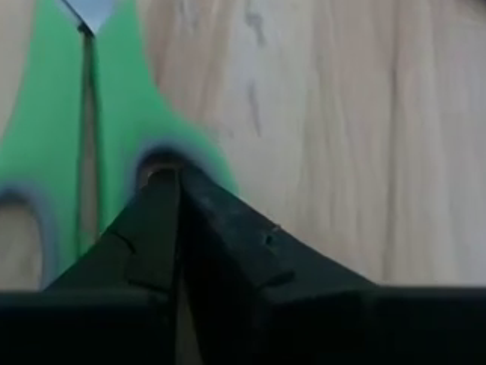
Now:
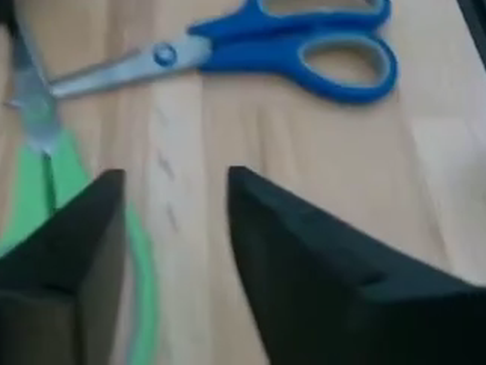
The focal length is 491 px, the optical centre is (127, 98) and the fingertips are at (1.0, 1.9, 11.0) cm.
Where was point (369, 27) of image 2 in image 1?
out of view
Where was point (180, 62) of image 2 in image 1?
out of view
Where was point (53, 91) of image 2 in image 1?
out of view
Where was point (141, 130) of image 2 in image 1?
out of view
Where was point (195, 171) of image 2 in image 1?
[296, 43]
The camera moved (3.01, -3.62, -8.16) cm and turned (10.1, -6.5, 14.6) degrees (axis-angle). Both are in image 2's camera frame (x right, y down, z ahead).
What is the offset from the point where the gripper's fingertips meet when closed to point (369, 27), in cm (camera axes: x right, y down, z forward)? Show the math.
Match in image 1: out of view, so can't triangulate
Estimated depth ≈ 23.8 cm
Right of the camera = (x - centre x) * depth / focal length = (369 - 127) * 23.8 / 491 = 11.7 cm
Down from the camera = (y - centre y) * depth / focal length = (27 - 98) * 23.8 / 491 = -3.4 cm
Offset = (right, down, depth) - fingertips = (11.7, -3.4, 23.8) - (1.0, 1.9, 11.0) = (10.7, -5.3, 12.8) cm
Between the fingers? no
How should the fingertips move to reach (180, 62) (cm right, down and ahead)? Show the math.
Match in image 1: out of view, so can't triangulate
Estimated depth ≈ 23.3 cm
Right of the camera = (x - centre x) * depth / focal length = (180 - 127) * 23.3 / 491 = 2.5 cm
Down from the camera = (y - centre y) * depth / focal length = (62 - 98) * 23.3 / 491 = -1.7 cm
Offset = (right, down, depth) - fingertips = (2.5, -1.7, 23.3) - (1.0, 1.9, 11.0) = (1.5, -3.6, 12.3) cm
Between the fingers? no
